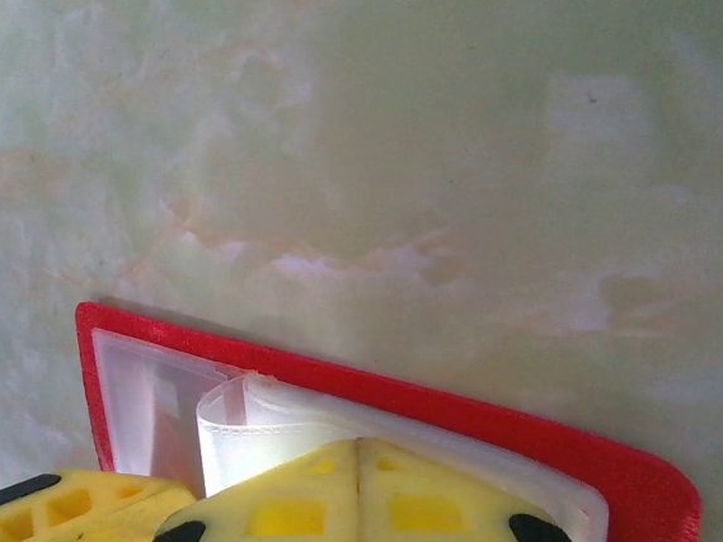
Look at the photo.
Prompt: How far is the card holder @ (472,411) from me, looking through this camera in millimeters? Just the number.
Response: 87

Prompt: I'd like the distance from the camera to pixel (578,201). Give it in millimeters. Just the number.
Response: 72

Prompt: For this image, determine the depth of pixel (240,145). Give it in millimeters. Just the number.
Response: 104

